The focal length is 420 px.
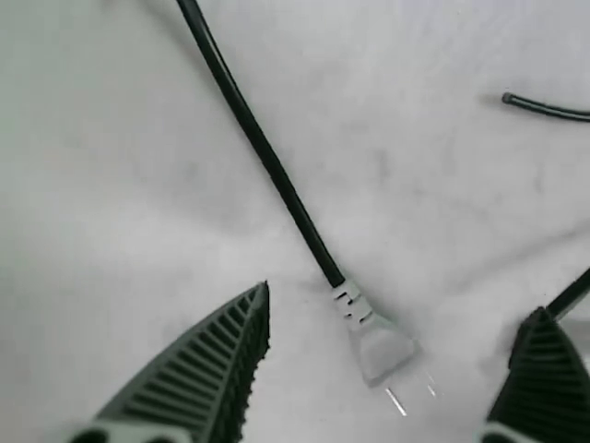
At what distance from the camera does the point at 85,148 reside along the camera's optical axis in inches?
4.98

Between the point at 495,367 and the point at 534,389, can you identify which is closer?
the point at 534,389

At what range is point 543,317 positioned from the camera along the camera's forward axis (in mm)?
102

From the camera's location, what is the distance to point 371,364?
150 mm

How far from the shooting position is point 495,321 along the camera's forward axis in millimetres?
150

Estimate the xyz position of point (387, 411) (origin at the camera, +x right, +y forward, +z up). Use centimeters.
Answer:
(3.8, 15.8, -7.3)

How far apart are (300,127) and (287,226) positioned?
32 mm

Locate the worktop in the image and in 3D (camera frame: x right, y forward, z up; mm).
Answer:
[139, 138], at (-44, 126, 23)

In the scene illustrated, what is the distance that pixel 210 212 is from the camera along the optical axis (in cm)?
13.4

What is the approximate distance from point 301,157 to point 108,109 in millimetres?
59

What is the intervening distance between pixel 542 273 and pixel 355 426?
0.087 metres

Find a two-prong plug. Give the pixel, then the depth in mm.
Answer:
[373,344], 147 mm

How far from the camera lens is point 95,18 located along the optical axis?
11.7 centimetres

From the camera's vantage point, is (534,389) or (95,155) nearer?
(534,389)

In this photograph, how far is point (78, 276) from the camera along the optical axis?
14.0 centimetres

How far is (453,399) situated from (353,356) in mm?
43

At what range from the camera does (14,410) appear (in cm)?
15.4

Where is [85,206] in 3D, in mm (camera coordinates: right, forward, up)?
(-63, 132, 3)
